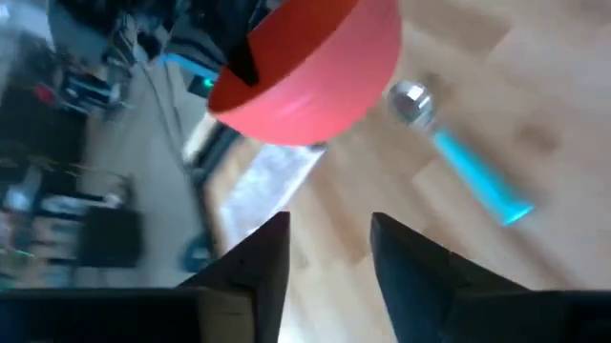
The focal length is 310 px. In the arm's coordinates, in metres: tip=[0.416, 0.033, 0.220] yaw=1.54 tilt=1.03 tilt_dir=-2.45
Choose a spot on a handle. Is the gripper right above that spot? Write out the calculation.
Handle: at (508, 206)
Spot straight below the gripper: (527, 260)
Error right in the picture ≈ -0.001 m
Error up in the picture ≈ 0.044 m
Picture right, in the arm's axes = (cos(yaw), sin(yaw)) = (cos(1.54), sin(1.54)) = (0.031, 1.000)
Picture up, in the arm's axes = (-sin(yaw), cos(yaw)) = (-1.000, 0.031)
Move = error right × picture right + error up × picture up = -0.001 × (0.031, 1.000) + 0.044 × (-1.000, 0.031) = (-0.044, 0.000) m
New position = tip + move = (0.416, 0.033) + (-0.044, 0.000) = (0.372, 0.033) m
Distance to move = √((-0.044)² + 0.000²) = 0.044 m
Lined up (within 0.02 m)? 0.044 ≥ 0.02, so no
